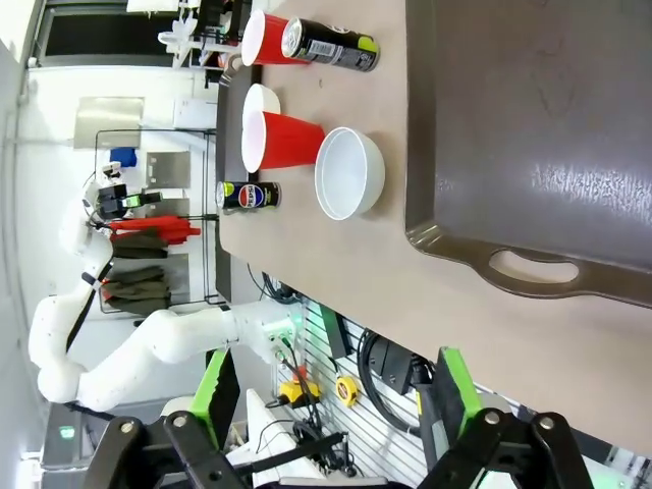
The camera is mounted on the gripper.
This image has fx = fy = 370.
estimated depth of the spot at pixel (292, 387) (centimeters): 91.0
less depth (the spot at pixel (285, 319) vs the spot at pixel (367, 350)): spot at pixel (367, 350)
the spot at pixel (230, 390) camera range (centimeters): 12.1
